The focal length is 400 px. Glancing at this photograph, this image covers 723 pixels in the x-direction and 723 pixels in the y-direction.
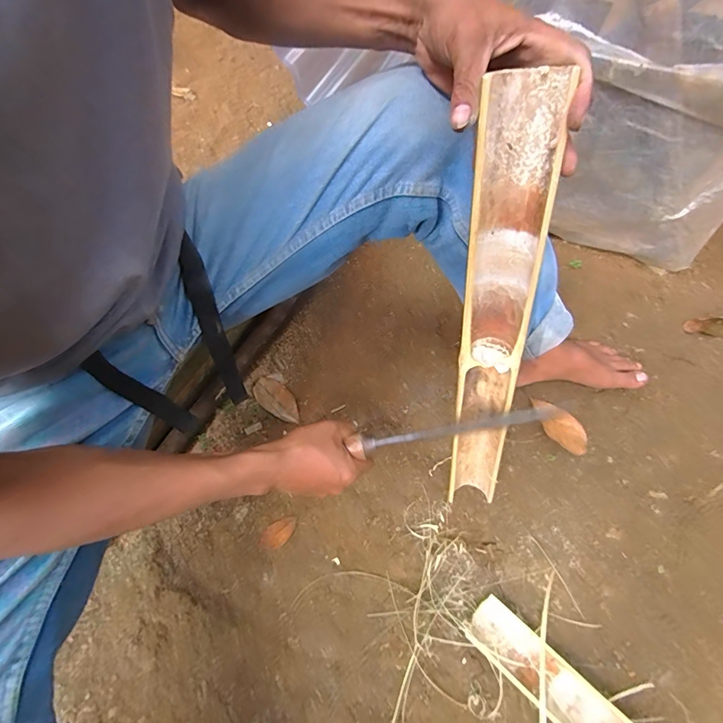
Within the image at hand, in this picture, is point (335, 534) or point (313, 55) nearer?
point (335, 534)

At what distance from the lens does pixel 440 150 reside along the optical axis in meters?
0.361

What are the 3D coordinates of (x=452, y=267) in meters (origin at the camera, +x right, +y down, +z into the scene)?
(0.108, -0.112, 0.474)

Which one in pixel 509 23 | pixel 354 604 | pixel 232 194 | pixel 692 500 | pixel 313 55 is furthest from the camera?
pixel 313 55

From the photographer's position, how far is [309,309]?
0.761m

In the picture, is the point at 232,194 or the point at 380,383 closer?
the point at 232,194

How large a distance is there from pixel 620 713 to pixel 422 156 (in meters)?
0.636

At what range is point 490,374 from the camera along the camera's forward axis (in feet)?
1.447

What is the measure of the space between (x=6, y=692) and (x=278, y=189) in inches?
17.88

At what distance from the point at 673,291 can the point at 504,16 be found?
0.688m

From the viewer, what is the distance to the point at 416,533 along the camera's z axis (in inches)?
21.91

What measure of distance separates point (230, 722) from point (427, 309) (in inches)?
25.58

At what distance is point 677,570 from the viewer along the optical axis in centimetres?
53.1

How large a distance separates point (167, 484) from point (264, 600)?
0.955ft

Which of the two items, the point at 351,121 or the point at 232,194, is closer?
the point at 351,121

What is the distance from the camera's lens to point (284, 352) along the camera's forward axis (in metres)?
0.714

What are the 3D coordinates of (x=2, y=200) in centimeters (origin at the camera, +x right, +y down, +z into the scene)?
(-18.7, -8.4, 20.7)

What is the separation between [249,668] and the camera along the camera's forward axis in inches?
19.01

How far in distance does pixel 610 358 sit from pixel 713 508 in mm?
247

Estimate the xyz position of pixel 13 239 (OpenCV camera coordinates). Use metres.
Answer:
(-0.194, -0.068, 0.221)

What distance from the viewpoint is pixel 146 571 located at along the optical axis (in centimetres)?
53.8

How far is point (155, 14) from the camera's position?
0.793 ft

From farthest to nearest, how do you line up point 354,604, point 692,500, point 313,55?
point 313,55, point 692,500, point 354,604
